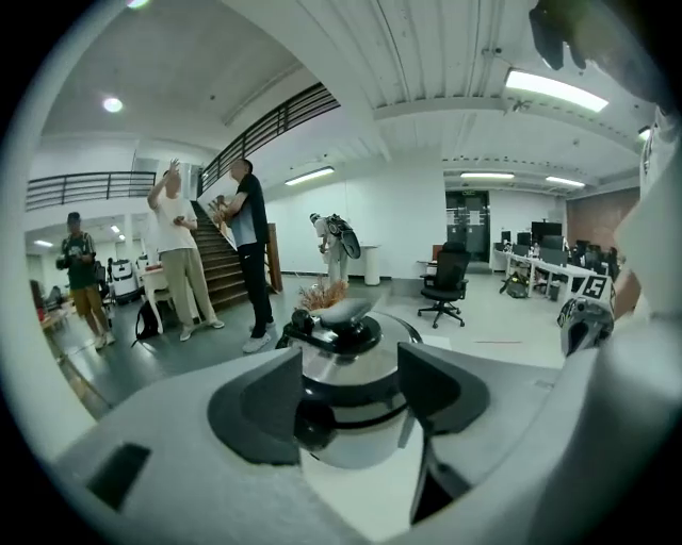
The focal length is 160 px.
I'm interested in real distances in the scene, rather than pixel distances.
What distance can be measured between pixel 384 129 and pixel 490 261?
4.97 metres

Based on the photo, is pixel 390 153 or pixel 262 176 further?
pixel 262 176

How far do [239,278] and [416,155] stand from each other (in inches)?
158.10

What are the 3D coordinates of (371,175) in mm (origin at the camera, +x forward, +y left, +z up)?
(2948, -516, 1906)

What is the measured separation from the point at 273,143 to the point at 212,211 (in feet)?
9.47

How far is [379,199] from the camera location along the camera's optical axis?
298.9 cm

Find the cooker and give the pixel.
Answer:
(357, 442)

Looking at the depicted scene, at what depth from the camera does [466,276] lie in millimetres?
3952

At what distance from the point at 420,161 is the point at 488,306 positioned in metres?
2.88

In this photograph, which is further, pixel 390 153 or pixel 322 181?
pixel 322 181

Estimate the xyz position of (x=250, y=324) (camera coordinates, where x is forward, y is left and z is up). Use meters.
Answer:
(1.685, 1.118, -0.648)

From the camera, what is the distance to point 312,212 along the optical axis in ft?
12.06

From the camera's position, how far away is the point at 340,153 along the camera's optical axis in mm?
2740

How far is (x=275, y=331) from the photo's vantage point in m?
1.60

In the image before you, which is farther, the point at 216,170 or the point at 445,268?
the point at 216,170

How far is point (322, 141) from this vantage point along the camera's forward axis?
229.0cm

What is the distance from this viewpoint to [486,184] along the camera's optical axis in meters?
3.26

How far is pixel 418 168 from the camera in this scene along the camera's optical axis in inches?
101.13
